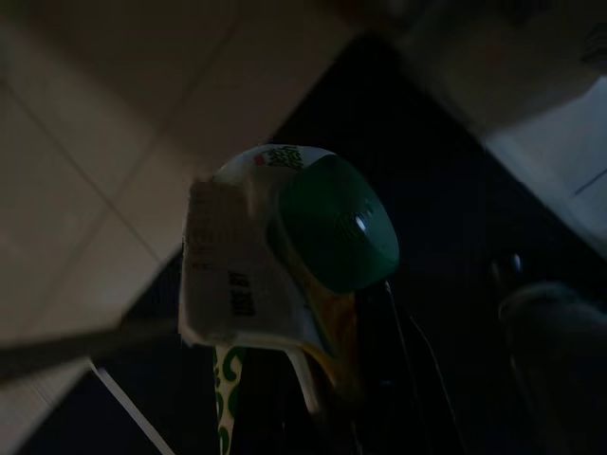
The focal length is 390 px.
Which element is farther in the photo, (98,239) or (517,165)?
(98,239)

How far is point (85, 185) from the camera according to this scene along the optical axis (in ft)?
2.860

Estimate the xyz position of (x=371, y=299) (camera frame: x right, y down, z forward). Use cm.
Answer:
(1.2, 1.4, 7.5)

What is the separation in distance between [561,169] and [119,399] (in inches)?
38.51

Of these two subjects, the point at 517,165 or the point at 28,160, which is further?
the point at 28,160

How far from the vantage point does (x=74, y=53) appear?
86.0cm

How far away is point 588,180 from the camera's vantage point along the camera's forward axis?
1.836ft

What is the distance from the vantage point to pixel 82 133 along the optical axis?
86.8 centimetres

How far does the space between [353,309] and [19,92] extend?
1113 mm

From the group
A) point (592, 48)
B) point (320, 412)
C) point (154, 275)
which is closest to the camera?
point (320, 412)

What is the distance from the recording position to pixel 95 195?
86.7 centimetres

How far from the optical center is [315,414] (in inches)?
2.61

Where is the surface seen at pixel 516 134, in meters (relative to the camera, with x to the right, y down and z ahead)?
(0.311, -0.137, 0.571)

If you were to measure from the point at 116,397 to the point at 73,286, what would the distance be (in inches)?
10.83

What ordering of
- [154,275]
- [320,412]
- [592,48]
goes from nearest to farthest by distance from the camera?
[320,412] < [592,48] < [154,275]

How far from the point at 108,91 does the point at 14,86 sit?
0.802 ft

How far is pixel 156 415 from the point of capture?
838 millimetres

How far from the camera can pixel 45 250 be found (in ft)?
3.011

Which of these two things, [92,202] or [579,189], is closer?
[579,189]

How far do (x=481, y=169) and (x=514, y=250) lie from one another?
5.33 inches

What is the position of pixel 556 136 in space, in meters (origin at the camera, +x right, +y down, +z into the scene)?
(0.361, -0.130, 0.557)

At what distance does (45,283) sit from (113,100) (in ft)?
1.548

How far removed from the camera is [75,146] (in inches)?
34.35
